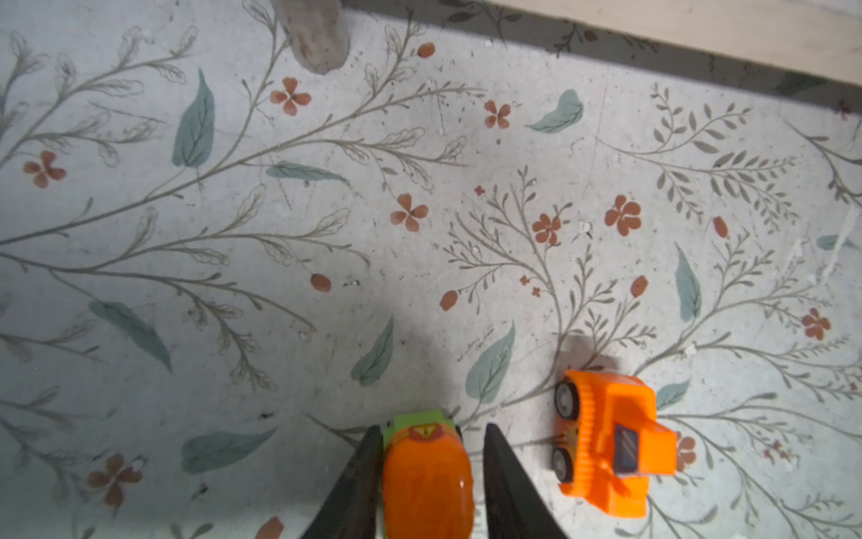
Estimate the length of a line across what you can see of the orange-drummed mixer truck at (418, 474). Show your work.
Actual size ≈ 2.4 cm
Opposite edges: (382, 474), (472, 474)
Apparent size = 472 − 382 = 90 px
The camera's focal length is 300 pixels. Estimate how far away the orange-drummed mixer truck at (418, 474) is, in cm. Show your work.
Depth = focal length × actual size ÷ apparent size = 300 × 2.4 ÷ 90 = 8.0 cm
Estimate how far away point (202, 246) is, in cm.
11.1
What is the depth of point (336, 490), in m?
0.068
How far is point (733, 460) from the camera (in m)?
0.130
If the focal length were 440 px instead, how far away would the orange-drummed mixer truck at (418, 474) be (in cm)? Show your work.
Depth = focal length × actual size ÷ apparent size = 440 × 2.4 ÷ 90 = 11.7 cm
